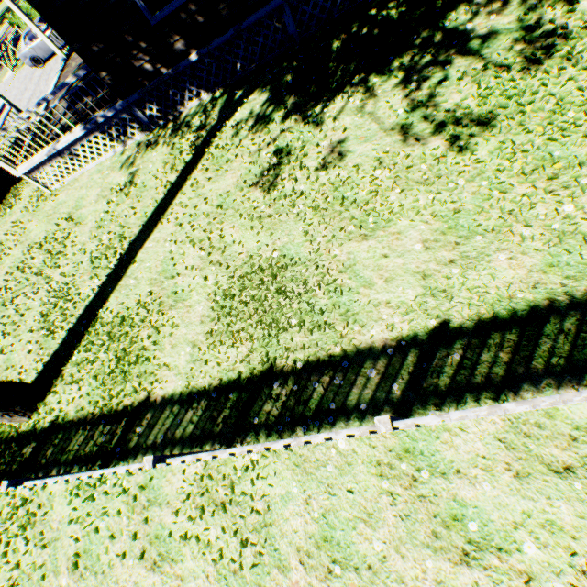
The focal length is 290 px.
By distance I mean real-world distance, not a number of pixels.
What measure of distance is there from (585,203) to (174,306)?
6.58 metres

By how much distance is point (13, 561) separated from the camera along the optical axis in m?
5.09

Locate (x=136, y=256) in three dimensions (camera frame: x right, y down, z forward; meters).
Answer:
(-3.81, -0.90, 7.10)

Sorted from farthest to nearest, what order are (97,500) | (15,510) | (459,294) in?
(15,510) → (97,500) → (459,294)

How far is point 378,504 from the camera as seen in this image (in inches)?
131

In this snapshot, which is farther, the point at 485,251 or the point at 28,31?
the point at 28,31

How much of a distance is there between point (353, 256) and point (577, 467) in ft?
11.3

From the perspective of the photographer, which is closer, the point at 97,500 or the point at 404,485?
the point at 404,485

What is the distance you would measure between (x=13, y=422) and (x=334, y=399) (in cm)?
704

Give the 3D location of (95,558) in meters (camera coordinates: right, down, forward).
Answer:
(-2.96, 3.97, 4.40)

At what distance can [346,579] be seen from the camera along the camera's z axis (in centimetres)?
320

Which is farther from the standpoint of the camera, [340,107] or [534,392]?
[340,107]

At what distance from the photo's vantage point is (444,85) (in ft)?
17.3

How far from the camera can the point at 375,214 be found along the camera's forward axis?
483cm

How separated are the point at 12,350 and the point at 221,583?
7.79 meters

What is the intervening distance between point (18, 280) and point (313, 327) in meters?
10.1

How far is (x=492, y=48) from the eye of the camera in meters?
5.17

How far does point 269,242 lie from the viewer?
18.2 ft

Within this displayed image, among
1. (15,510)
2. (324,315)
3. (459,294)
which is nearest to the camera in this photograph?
(459,294)

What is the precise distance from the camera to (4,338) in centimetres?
807

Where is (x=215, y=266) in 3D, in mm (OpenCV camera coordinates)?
(-1570, -542, 5875)

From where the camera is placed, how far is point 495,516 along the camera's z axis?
9.58 feet

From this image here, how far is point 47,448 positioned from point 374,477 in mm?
6365
